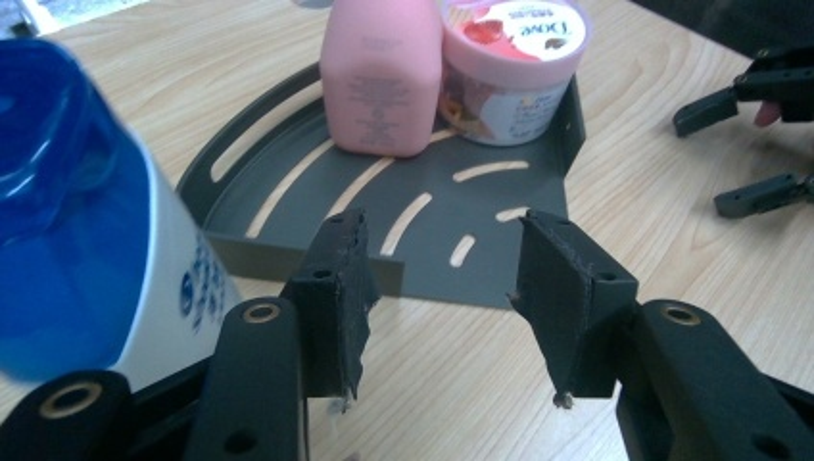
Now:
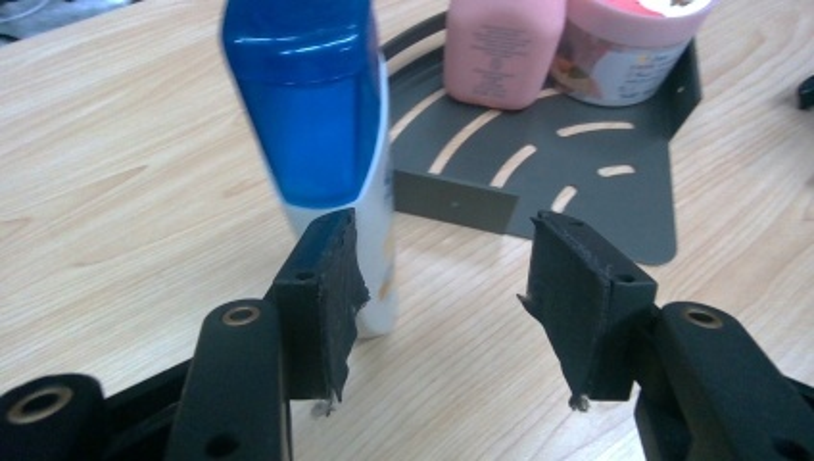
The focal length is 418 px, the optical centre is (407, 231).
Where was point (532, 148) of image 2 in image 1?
[428, 197]
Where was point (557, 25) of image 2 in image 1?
[435, 73]
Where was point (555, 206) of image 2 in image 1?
[454, 258]
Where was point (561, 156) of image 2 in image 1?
[458, 203]
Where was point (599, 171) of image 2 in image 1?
[497, 216]
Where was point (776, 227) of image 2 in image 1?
[668, 259]
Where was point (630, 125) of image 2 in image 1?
[525, 164]
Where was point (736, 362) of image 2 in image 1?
on the gripper
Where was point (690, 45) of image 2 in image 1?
[571, 83]
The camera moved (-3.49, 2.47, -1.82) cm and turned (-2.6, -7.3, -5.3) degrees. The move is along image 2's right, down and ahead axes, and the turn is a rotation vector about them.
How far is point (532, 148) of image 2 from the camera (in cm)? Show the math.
Match in image 1: (428, 197)
Lens distortion: small
Without the rotation = (428, 197) rotated by (2.6, 7.3, 5.3) degrees = (486, 182)
Shift in x = 486 - 532 = -46 px
Pixels from centre = 486 - 407 = 79 px
Depth = (focal length * move right - pixels from centre * move ahead) / shift = (418 * (-3.49) - 79 * (-1.82)) / (-46) = (-1458.82 - (-143.78)) / (-46) = -1315.04 / (-46) = 28.6 cm
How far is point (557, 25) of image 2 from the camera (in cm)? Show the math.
Match in image 1: (435, 73)
Lens distortion: small
Without the rotation = (435, 73) rotated by (2.6, 7.3, 5.3) degrees = (506, 54)
Shift in x = 506 - 557 = -51 px
Pixels from centre = 506 - 407 = 99 px
Depth = (focal length * move right - pixels from centre * move ahead) / shift = (418 * (-3.49) - 99 * (-1.82)) / (-51) = (-1458.82 - (-180.18)) / (-51) = -1278.64 / (-51) = 25.1 cm
